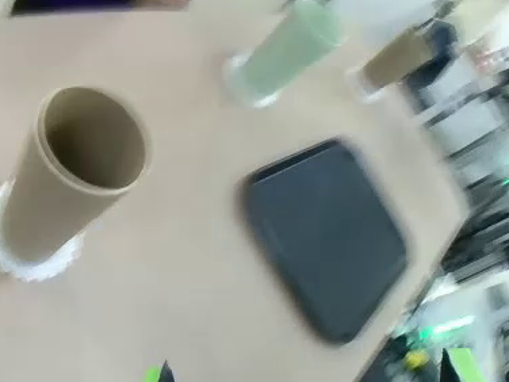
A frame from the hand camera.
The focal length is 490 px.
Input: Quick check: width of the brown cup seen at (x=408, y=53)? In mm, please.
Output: Roughly 76 mm
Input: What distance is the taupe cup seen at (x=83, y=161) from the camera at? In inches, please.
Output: Roughly 14.5 in
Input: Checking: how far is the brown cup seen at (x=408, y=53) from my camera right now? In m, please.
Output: Roughly 0.980 m
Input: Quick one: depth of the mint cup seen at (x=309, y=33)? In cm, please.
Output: Roughly 64.2 cm
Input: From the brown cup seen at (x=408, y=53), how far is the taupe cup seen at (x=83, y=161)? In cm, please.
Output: Roughly 77.1 cm
